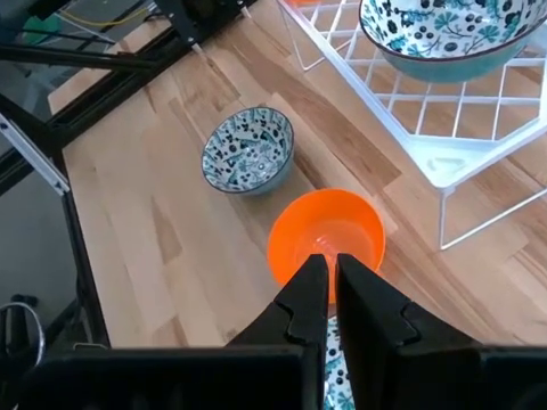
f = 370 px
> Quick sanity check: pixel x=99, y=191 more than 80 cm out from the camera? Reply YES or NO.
NO
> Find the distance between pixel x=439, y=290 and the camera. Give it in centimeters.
34 cm
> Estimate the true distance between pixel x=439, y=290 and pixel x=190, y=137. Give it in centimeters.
41 cm
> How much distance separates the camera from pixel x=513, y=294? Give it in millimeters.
318 mm
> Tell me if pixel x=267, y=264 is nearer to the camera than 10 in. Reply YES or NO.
NO
